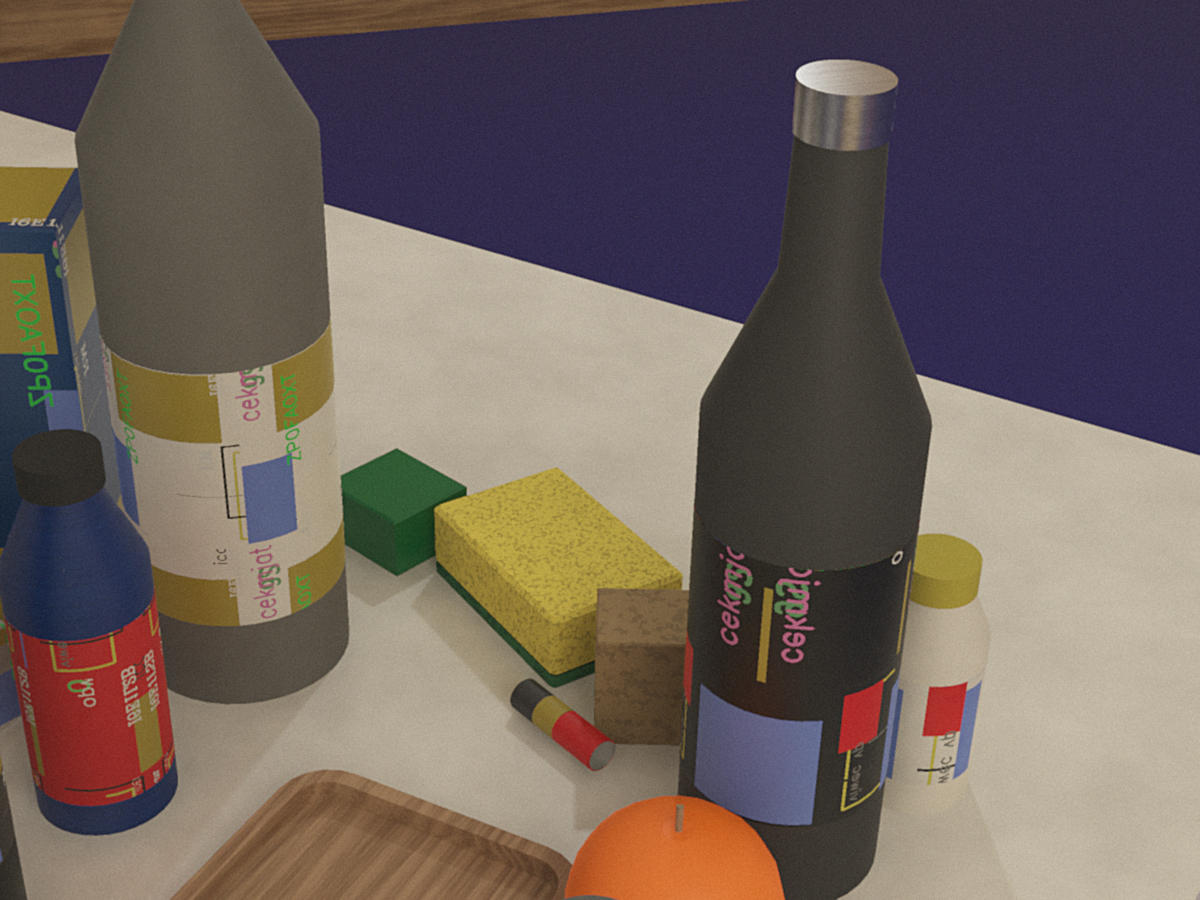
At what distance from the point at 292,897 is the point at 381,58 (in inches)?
109.69

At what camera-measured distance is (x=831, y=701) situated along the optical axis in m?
0.631

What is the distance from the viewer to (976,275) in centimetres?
262.1

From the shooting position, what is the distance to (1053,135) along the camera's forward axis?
3.072m

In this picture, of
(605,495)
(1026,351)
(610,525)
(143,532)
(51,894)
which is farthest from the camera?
(1026,351)

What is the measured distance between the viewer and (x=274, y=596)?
0.750m

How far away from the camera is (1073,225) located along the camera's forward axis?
9.092ft

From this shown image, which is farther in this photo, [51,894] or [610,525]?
[610,525]

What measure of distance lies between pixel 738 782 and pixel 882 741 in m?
0.053

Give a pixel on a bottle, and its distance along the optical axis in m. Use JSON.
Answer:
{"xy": [809, 514], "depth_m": 0.591}

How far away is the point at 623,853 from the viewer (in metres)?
0.612

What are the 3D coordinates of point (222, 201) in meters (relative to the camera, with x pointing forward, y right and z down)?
(0.658, -0.132, -0.087)

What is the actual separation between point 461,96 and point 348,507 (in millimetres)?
2394

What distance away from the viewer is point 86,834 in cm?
70.4

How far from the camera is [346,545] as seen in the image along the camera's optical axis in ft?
2.853

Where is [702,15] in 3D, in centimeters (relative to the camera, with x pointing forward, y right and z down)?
(355.2, 19.4, -82.1)

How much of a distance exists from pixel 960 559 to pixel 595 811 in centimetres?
17.0
